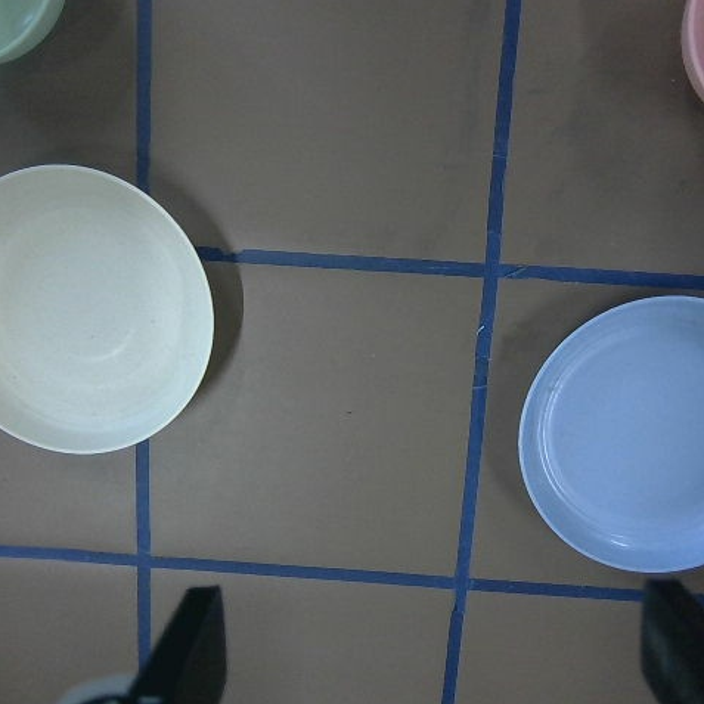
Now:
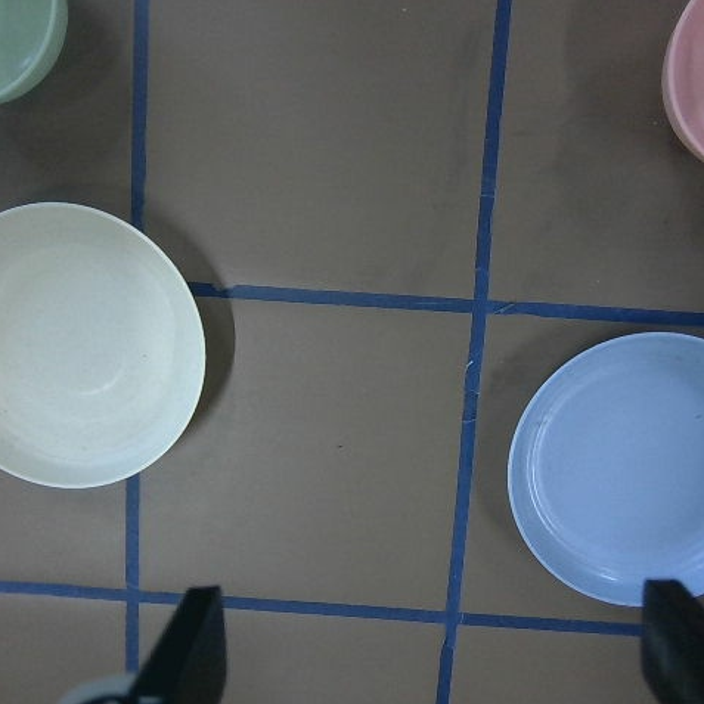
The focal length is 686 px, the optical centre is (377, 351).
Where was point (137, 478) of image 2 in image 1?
[147, 444]
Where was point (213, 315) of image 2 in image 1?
[221, 280]
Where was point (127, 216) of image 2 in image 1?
[133, 179]
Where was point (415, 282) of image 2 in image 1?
[426, 246]
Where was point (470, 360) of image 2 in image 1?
[481, 326]
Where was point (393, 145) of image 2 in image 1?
[403, 104]
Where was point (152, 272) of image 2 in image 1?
[159, 236]
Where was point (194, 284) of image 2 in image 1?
[201, 248]
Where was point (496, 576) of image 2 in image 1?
[506, 542]
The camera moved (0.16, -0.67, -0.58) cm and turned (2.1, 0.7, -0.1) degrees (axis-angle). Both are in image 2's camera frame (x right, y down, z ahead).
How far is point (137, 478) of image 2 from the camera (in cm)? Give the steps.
Match in image 1: (147, 444)
Lens distortion: small
Corrected for the turn = (147, 444) rotated by (-2.1, -0.7, 0.1) degrees = (136, 470)
Disparity in y = 470 - 478 = -8 px, too small to triangulate
Depth by eye ≈ 51.7 cm
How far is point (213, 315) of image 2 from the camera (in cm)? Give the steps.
Match in image 1: (221, 280)
Lens distortion: small
Corrected for the turn = (221, 280) rotated by (-2.1, -0.7, 0.1) degrees = (213, 305)
Disparity in y = 305 - 315 = -10 px
Pixels from centre = 305 - 351 = -46 px
Depth = (focal length × move down - pixels from centre × move ahead) / disparity = (686 × (-0.67) - (-46) × (-0.58)) / (-10) = (-459.62 - 26.68) / (-10) = -486.3 / (-10) = 48.6 cm
